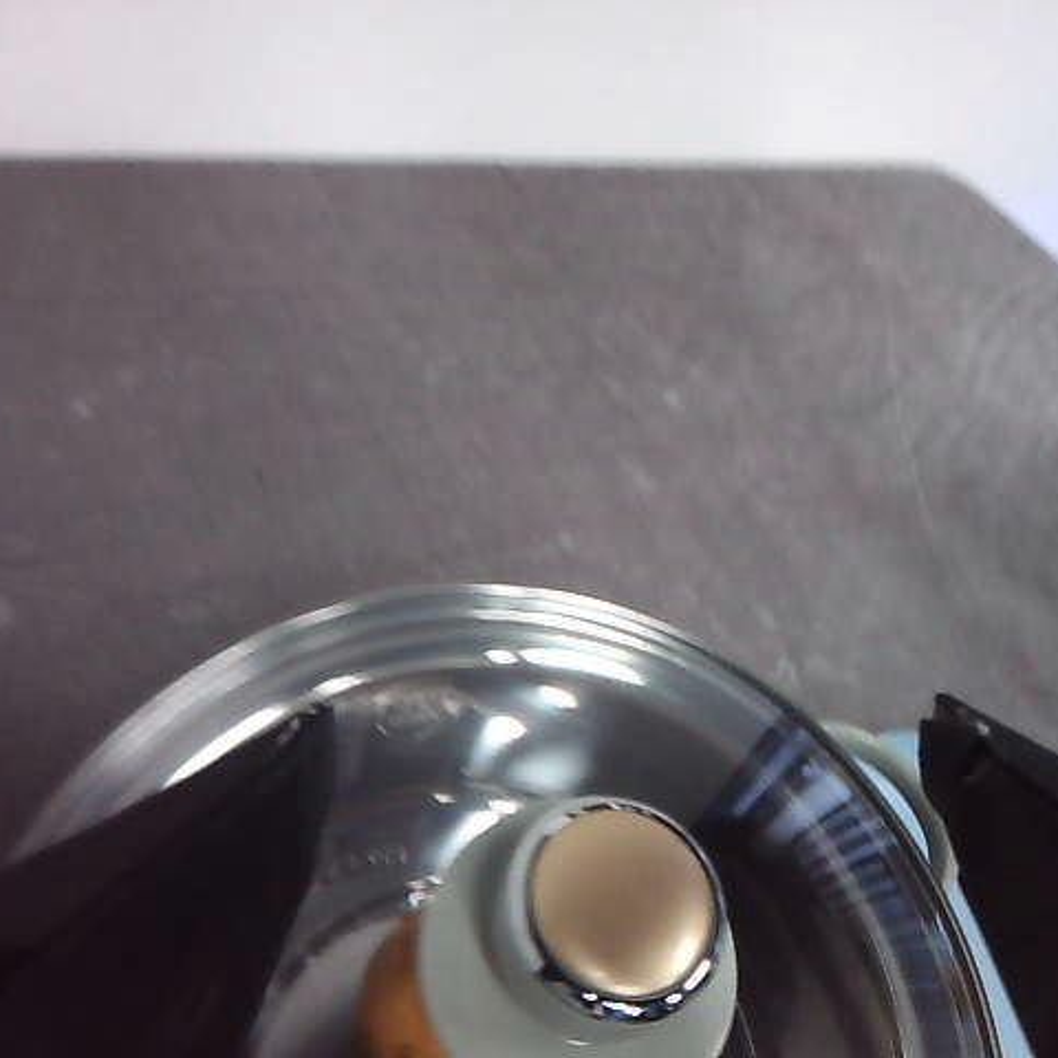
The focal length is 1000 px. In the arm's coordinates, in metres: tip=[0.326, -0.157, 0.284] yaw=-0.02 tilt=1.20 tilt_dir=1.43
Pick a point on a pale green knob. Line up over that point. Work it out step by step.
Pale green knob: at (616, 913)
Spot straight below the gripper: (479, 1037)
Gap right in the image ≈ 0.022 m
Gap up in the image ≈ 0.017 m
Image right, in the arm's axes = (cos(yaw), sin(yaw)) = (cos(-0.02), sin(-0.02)) = (1.000, -0.020)
Image up, in the arm's axes = (-sin(yaw), cos(yaw)) = (0.020, 1.000)
Move = gap right * image right + gap up * image up = 0.022 * (1.000, -0.020) + 0.017 * (0.020, 1.000) = (0.022, 0.017) m
Target = tip + move = (0.326, -0.157) + (0.022, 0.017) = (0.348, -0.140) m
Distance to move = sqrt(0.022^2 + 0.017^2) = 0.028 m
Lined up before the move (within 0.02 m)? 0.028 >= 0.02, so no
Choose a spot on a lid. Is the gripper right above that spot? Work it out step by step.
Lid: at (508, 730)
Spot straight below the gripper: (479, 1037)
Gap right in the image ≈ 0.008 m
Gap up in the image ≈ 0.119 m
Image right, in the arm's axes = (cos(yaw), sin(yaw)) = (cos(-0.02), sin(-0.02)) = (1.000, -0.020)
Image up, in the arm's axes = (-sin(yaw), cos(yaw)) = (0.020, 1.000)
Move = gap right * image right + gap up * image up = 0.008 * (1.000, -0.020) + 0.119 * (0.020, 1.000) = (0.010, 0.119) m
Target = tip + move = (0.326, -0.157) + (0.010, 0.119) = (0.336, -0.038) m
Distance to move = sqrt(0.010^2 + 0.119^2) = 0.119 m
Lined up (within 0.02 m)? 0.119 >= 0.02, so no
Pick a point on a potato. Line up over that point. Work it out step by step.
Potato: at (389, 999)
Spot straight below the gripper: (479, 1037)
Gap right in the image ≈ -0.015 m
Gap up in the image ≈ 0.038 m
Image right, in the arm's axes = (cos(yaw), sin(yaw)) = (cos(-0.02), sin(-0.02)) = (1.000, -0.020)
Image up, in the arm's axes = (-sin(yaw), cos(yaw)) = (0.020, 1.000)
Move = gap right * image right + gap up * image up = -0.015 * (1.000, -0.020) + 0.038 * (0.020, 1.000) = (-0.014, 0.038) m
Target = tip + move = (0.326, -0.157) + (-0.014, 0.038) = (0.312, -0.119) m
Distance to move = sqrt((-0.014)^2 + 0.038^2) = 0.040 m
Lined up before the move (within 0.02 m)? 0.040 >= 0.02, so no
